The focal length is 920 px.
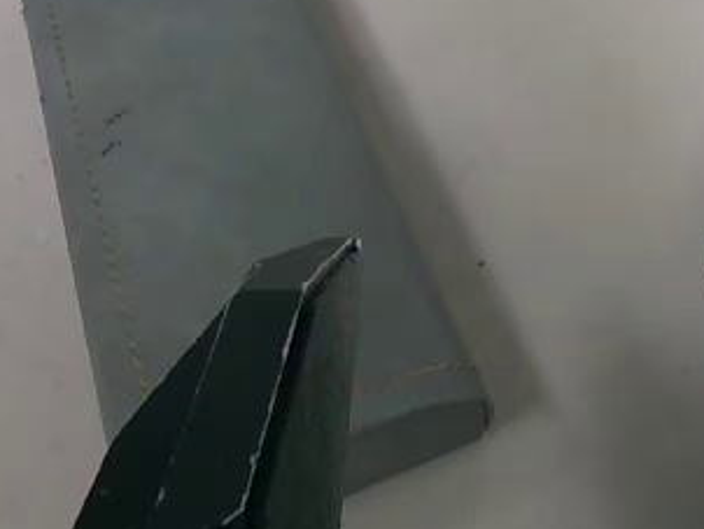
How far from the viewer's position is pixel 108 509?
2.30 inches

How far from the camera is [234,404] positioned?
0.062 meters

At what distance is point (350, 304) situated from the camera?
0.085 metres

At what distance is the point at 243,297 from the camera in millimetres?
72

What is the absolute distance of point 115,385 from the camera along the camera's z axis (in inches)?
4.90

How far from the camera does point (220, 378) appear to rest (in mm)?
64

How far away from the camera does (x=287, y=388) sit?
0.064 metres
